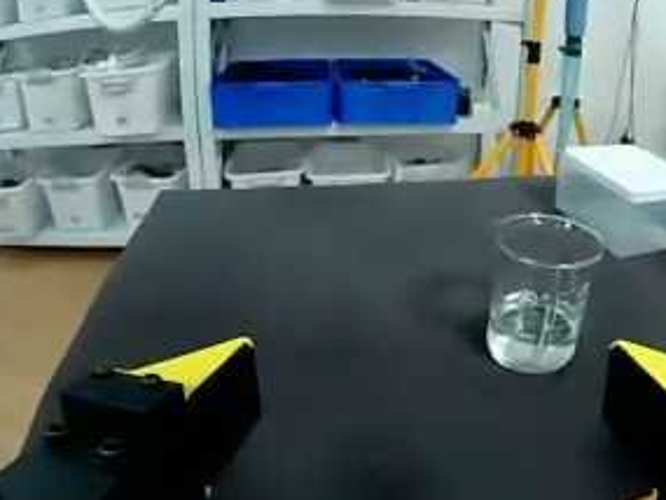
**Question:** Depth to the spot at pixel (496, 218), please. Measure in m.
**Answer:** 0.463m

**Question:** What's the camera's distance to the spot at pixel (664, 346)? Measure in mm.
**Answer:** 275mm

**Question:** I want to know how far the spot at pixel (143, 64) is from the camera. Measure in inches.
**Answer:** 62.3in

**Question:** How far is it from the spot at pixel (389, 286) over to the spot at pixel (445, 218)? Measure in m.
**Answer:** 0.130m

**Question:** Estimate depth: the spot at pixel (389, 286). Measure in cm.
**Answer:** 37.4cm

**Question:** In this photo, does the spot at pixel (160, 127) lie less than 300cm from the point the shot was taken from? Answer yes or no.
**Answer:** Yes

